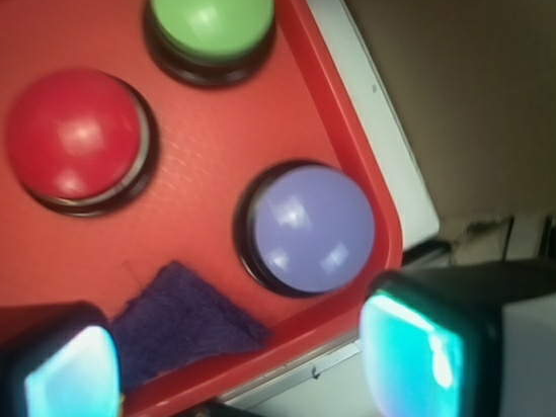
Operator: how much farther is the spot at pixel 428,172 compared to the spot at pixel 72,165
[A] 9.1cm
[B] 14.0cm
Robot: A
Operator: how much farther is the spot at pixel 234,77 compared to the spot at pixel 63,147
[A] 0.8cm
[B] 5.4cm
[C] 2.9cm
[D] 1.5cm
Robot: B
Operator: how much farther is the spot at pixel 212,117 compared to the spot at pixel 191,18
[A] 3.1cm
[B] 1.4cm
[C] 0.7cm
Robot: A
Operator: How far from the spot at pixel 428,172 is the spot at pixel 234,77?
[A] 30.8cm
[B] 15.2cm
[C] 62.1cm
[D] 125.4cm
Robot: B
Operator: Where along the depth axis is the spot at pixel 409,213, counting from the camera?
[A] 41.3cm
[B] 25.1cm
Robot: B
Operator: Report the point-to-point distance between the spot at pixel 409,213 and the spot at pixel 72,165.
[A] 22.1cm
[B] 34.8cm
Robot: A
